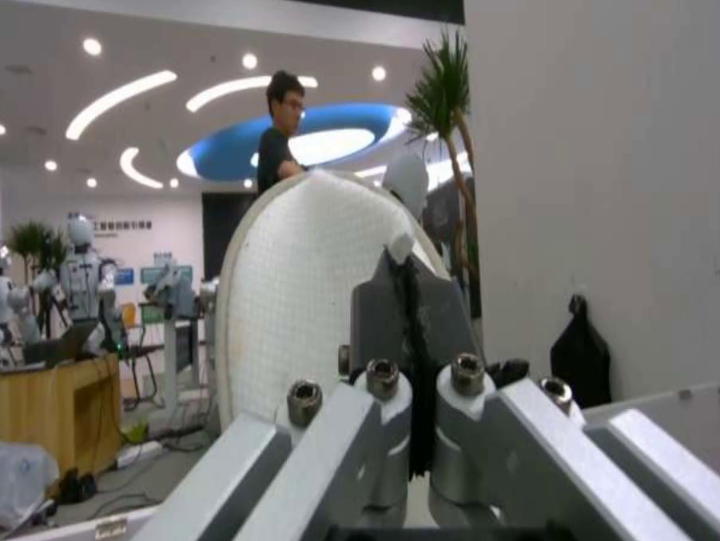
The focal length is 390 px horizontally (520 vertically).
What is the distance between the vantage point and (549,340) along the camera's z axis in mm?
1748

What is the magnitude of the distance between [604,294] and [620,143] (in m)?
0.419

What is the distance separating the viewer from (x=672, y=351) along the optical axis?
4.037ft

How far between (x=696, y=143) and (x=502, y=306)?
106.0 cm

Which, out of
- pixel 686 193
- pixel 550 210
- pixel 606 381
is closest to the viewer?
pixel 686 193

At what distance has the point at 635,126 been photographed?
1.317 metres

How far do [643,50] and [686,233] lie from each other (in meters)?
0.482

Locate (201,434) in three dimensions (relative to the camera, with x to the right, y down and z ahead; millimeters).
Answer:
(-1062, 827, 2602)

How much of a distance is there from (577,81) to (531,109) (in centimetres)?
26.9

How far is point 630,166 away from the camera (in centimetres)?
134.2

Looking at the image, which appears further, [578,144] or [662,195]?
[578,144]

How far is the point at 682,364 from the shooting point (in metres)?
1.201

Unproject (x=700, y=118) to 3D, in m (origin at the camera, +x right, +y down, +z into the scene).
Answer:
(1.008, -0.337, 1.129)

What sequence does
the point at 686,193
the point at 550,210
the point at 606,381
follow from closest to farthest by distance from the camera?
the point at 686,193 → the point at 606,381 → the point at 550,210

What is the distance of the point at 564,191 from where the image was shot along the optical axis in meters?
1.635

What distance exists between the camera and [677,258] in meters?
1.203

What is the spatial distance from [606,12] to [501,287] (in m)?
1.035

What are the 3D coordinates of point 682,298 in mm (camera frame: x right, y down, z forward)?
(1014, 67, 1192)

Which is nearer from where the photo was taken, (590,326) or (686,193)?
(686,193)

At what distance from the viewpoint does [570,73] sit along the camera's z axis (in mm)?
1575

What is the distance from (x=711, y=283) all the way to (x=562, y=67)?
2.801 ft

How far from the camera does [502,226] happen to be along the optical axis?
80.96 inches

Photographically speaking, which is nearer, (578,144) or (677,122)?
(677,122)
